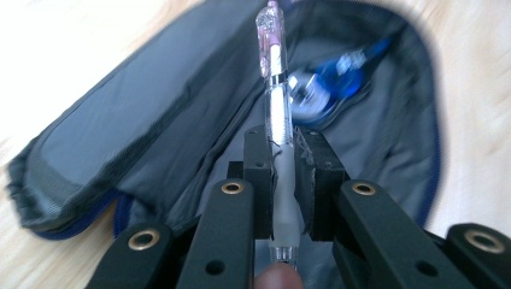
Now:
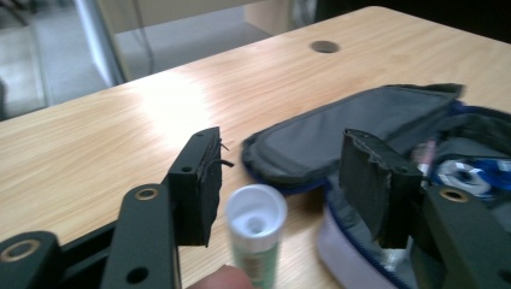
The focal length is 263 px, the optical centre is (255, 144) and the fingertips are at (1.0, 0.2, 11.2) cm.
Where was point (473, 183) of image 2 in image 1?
[310, 101]
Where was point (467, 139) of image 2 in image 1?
[309, 38]
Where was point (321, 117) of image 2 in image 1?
[118, 79]
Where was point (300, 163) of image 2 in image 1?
[74, 180]
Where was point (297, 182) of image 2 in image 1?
[70, 218]
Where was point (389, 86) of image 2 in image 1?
out of view
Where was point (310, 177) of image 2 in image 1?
[82, 202]
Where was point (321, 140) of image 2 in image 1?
[108, 123]
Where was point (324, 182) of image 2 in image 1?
[116, 195]
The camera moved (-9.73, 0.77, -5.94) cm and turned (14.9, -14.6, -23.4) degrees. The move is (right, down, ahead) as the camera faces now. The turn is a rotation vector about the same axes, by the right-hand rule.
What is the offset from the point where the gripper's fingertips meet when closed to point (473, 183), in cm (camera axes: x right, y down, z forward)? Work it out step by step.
Same point in image 1: (310, 101)
Lens distortion: small
Corrected for the turn = (310, 101) rotated by (-14.9, 14.6, 23.4) degrees = (384, 210)
Disparity in x = 384 − 473 = -89 px
Pixels from centre = 384 − 255 = 129 px
Depth = (focal length × move right − pixels from centre × move ahead) / disparity = (263 × (-9.73) − 129 × (-5.94)) / (-89) = (-2558.99 − (-766.26)) / (-89) = -1792.73 / (-89) = 20.1 cm
Right of the camera = (x − centre x) × depth / focal length = (473 − 255) × 20.1 / 263 = 16.7 cm
Down from the camera = (y − centre y) × depth / focal length = (183 − 144) × 20.1 / 263 = 3.0 cm
From the fingertips = (right, down, depth) − fingertips = (16.7, 3.0, 20.1) − (1.0, 0.2, 11.2) = (15.7, 2.8, 8.9) cm
Would the fingertips close on that exact spot? no
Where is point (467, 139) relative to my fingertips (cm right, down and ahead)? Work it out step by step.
Same point in image 1: (309, 38)
Lens distortion: small
Corrected for the turn = (309, 38) rotated by (-14.9, 14.6, 23.4) degrees = (404, 148)
Disparity in x = 404 − 467 = -63 px
Pixels from centre = 404 − 255 = 149 px
Depth = (focal length × move right − pixels from centre × move ahead) / disparity = (263 × (-9.73) − 149 × (-5.94)) / (-63) = (-2558.99 − (-885.06)) / (-63) = -1673.93 / (-63) = 26.6 cm
Right of the camera ≈ 21.7 cm
Down from the camera ≈ -0.6 cm
From the fingertips = (right, down, depth) − fingertips = (21.7, -0.6, 26.6) − (1.0, 0.2, 11.2) = (20.7, -0.8, 15.4) cm
Would the fingertips close on that exact spot? no
